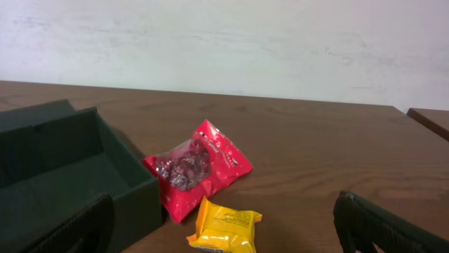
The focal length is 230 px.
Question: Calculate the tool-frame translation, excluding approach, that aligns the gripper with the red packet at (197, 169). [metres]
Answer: The sideways and vertical offset from the gripper's axis to the red packet at (197, 169) is 0.035 m to the left and 0.111 m down.

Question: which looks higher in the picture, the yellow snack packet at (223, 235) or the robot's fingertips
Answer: In the picture, the robot's fingertips appear higher than the yellow snack packet at (223, 235).

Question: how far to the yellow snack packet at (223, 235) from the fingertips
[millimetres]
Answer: Around 168 mm to the yellow snack packet at (223, 235).

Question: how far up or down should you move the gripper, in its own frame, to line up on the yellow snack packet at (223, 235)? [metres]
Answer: The gripper's vertical error to the yellow snack packet at (223, 235), expressed in its own frame, is 0.135 m down.

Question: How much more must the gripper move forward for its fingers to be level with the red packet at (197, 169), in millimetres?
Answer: About 184 mm along the axis.

